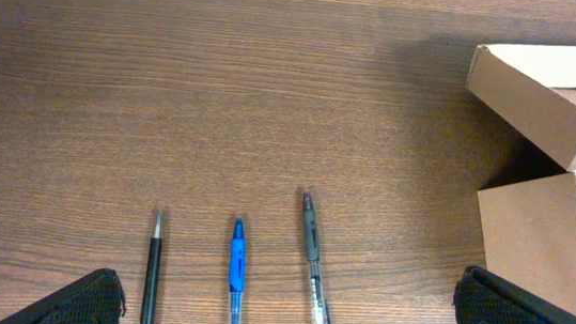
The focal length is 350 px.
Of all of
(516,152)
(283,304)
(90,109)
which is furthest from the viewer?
(516,152)

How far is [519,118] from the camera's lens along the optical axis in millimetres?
256

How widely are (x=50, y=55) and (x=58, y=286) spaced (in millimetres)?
198

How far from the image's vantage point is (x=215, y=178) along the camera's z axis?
0.298m

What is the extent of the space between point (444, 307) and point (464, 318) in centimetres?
23.1

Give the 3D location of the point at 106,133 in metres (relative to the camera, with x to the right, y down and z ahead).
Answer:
(-0.156, -0.025, 0.299)

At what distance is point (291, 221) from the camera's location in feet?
0.966

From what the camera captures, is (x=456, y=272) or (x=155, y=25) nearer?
(x=456, y=272)

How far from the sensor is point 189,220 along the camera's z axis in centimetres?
28.8

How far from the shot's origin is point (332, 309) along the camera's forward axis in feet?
0.926

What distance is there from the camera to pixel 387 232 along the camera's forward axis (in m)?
0.299

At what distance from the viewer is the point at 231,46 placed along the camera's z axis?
1.065 feet

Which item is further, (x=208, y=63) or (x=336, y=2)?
(x=336, y=2)

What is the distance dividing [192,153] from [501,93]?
0.261 meters

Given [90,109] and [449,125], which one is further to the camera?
[449,125]

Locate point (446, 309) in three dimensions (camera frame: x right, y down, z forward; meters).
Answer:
(0.134, 0.125, 0.289)

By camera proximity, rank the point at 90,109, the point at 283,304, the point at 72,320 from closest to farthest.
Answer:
the point at 72,320
the point at 283,304
the point at 90,109

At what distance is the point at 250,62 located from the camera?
323 millimetres

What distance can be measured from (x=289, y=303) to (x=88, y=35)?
29.5 centimetres

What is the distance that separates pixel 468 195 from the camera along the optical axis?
0.311 metres

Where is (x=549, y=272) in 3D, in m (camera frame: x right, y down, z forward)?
(0.178, 0.075, 0.229)

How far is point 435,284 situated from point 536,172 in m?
0.148

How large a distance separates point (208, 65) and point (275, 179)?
0.121 m
